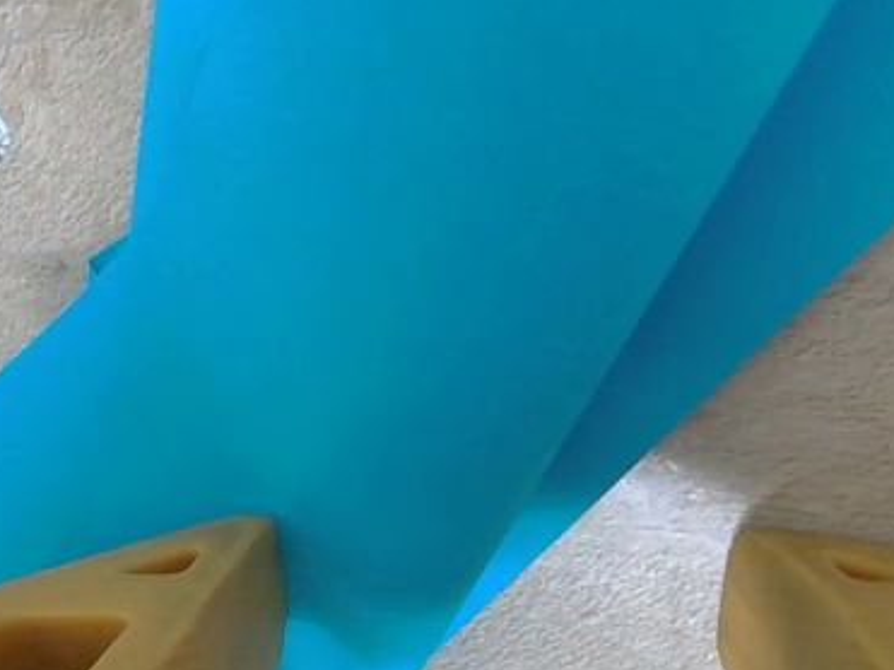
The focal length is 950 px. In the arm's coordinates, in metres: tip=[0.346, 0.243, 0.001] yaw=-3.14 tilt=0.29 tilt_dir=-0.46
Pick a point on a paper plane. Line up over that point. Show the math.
Paper plane: at (524, 128)
Where the gripper would land: (524, 558)
Error right in the image ≈ 0.003 m
Error up in the image ≈ 0.046 m
Image right, in the arm's axes = (cos(yaw), sin(yaw)) = (cos(-3.14), sin(-3.14)) = (-1.000, -0.002)
Image up, in the arm's axes = (-sin(yaw), cos(yaw)) = (0.002, -1.000)
Move = error right · image right + error up · image up = 0.003 · (-1.000, -0.002) + 0.046 · (0.002, -1.000) = (-0.003, -0.046) m
Target = tip + move = (0.346, 0.243) + (-0.003, -0.046) = (0.343, 0.197) m
Length of the move = √((-0.003)² + (-0.046)²) = 0.046 m
Already lined up (within 0.02 m)? 0.046 ≥ 0.02, so no
